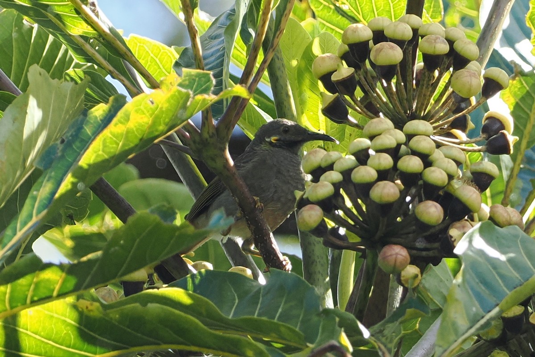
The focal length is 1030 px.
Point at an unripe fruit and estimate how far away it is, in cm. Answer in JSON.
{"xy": [326, 70], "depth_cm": 58.9}
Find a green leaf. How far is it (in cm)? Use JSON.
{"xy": [262, 298], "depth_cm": 50.3}
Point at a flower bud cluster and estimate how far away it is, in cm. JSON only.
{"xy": [397, 195], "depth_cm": 53.1}
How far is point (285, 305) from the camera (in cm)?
49.8
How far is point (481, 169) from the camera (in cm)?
54.9
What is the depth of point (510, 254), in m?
0.505
